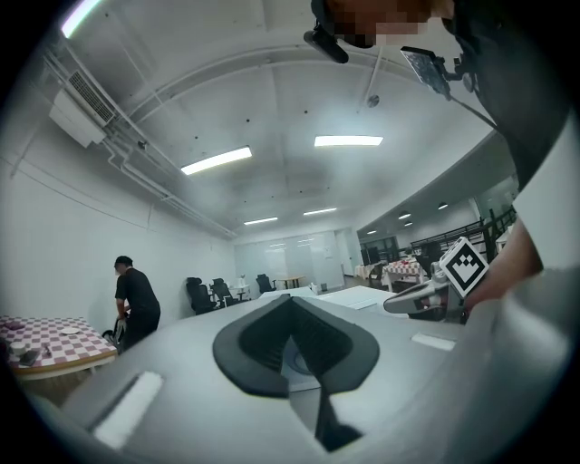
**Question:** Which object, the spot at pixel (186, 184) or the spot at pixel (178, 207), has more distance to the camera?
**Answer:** The farther one is the spot at pixel (186, 184).

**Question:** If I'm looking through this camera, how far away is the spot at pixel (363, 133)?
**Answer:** Looks like 8.8 ft.

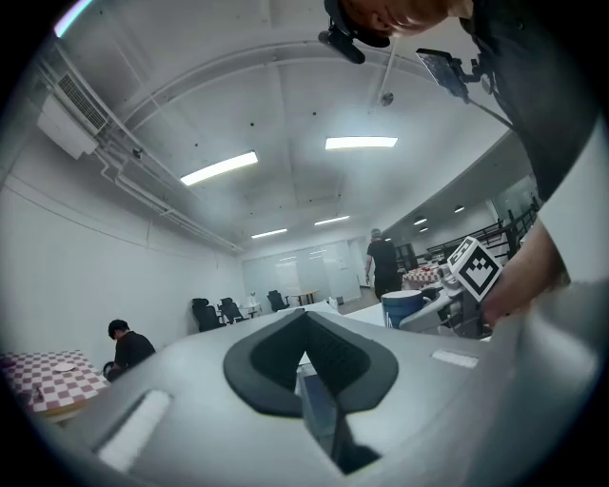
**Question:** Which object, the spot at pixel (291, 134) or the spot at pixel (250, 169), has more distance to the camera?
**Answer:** The farther one is the spot at pixel (250, 169).

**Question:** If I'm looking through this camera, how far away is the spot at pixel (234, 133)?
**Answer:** Looks like 6.9 ft.

